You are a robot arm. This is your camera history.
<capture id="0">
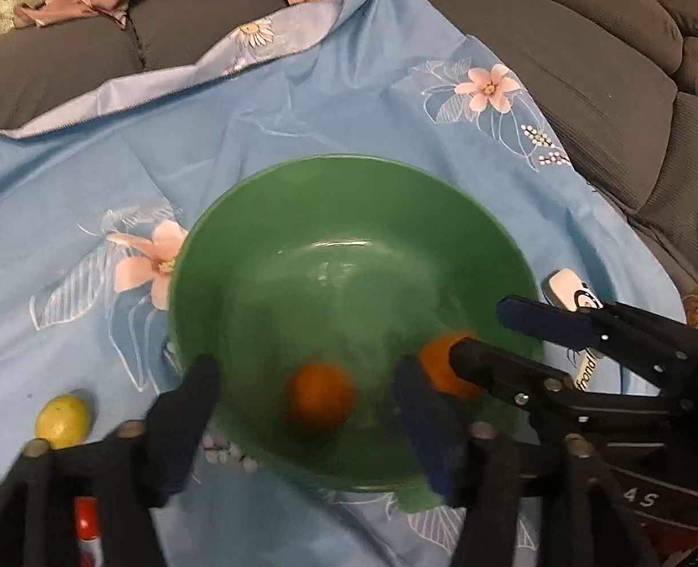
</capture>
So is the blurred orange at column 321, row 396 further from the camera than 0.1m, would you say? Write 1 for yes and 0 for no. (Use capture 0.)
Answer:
1
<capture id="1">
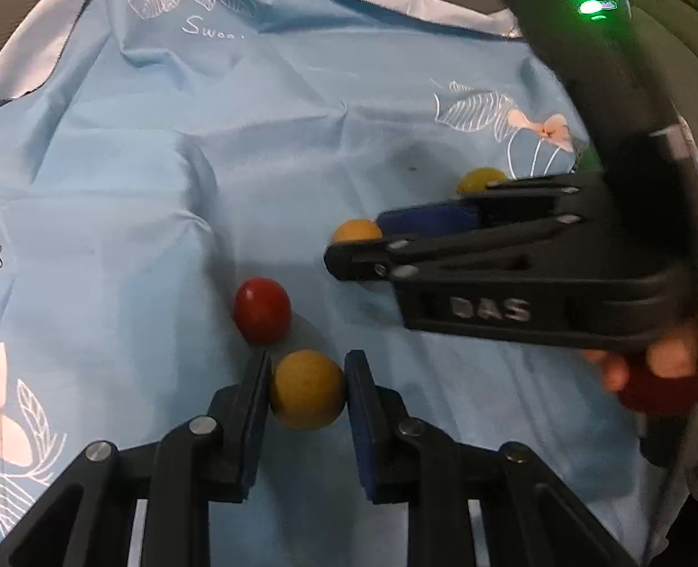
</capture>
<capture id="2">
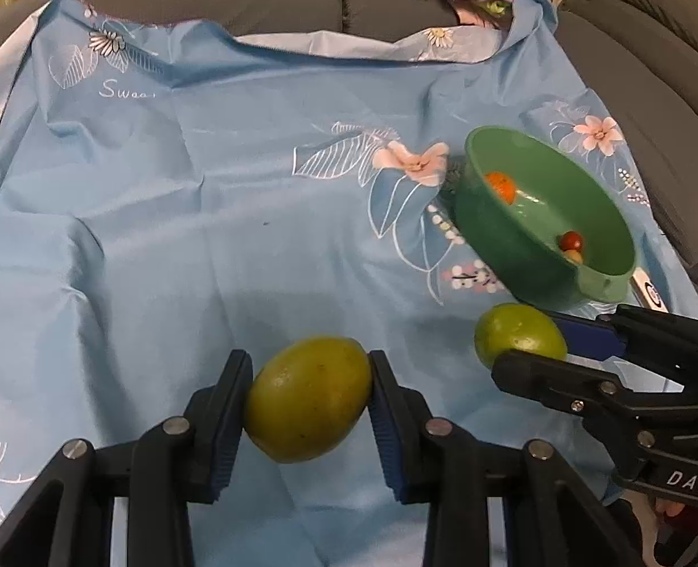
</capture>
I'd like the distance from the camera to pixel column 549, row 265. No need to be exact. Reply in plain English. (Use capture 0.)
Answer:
Seen from the camera, pixel column 549, row 265 lies at a depth of 0.33m.
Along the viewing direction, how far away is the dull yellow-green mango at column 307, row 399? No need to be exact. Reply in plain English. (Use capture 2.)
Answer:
The distance between the camera and the dull yellow-green mango at column 307, row 399 comes out to 0.09m.
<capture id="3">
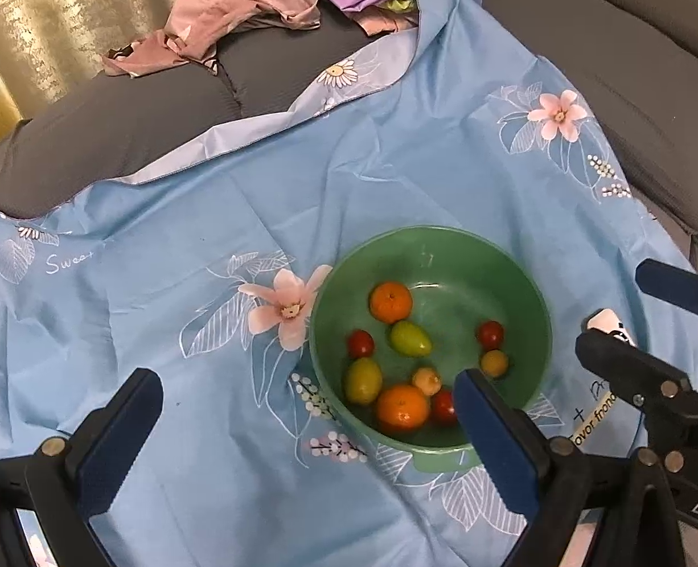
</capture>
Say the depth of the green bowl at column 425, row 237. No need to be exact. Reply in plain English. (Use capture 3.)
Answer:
The green bowl at column 425, row 237 lies at roughly 0.33m from the camera.
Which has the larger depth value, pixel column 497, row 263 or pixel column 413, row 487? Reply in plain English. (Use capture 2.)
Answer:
Of the pair pixel column 497, row 263 and pixel column 413, row 487, the one farther out is pixel column 497, row 263.
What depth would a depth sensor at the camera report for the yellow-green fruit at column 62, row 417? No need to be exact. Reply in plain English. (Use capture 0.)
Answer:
The range from the camera to the yellow-green fruit at column 62, row 417 is 0.15m.
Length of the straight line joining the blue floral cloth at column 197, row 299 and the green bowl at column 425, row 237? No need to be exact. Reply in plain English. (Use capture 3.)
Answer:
Measured in 3D, the distance from the blue floral cloth at column 197, row 299 to the green bowl at column 425, row 237 is 0.26m.
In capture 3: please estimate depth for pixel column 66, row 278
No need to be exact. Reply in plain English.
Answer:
In camera coordinates, pixel column 66, row 278 has a depth of 0.41m.
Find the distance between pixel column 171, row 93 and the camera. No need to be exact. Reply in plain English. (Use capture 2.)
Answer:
Pixel column 171, row 93 lies at roughly 0.39m from the camera.
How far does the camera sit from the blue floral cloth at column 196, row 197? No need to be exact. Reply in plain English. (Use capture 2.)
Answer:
The scene depth at the blue floral cloth at column 196, row 197 is 0.25m.
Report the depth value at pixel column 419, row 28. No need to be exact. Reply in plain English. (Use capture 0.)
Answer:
The distance from the camera to pixel column 419, row 28 is 0.51m.
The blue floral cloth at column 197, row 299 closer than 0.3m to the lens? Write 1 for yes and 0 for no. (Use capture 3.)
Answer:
0
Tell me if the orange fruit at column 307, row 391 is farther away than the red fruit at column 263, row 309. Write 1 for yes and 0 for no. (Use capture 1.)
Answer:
0
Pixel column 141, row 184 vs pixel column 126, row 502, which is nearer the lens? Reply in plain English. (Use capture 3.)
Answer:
Pixel column 141, row 184 and pixel column 126, row 502 differ in depth, and the closer of them is pixel column 126, row 502.
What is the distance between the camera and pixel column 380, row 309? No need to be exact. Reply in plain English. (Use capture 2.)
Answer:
Relative to the camera, pixel column 380, row 309 sits at a depth of 0.25m.
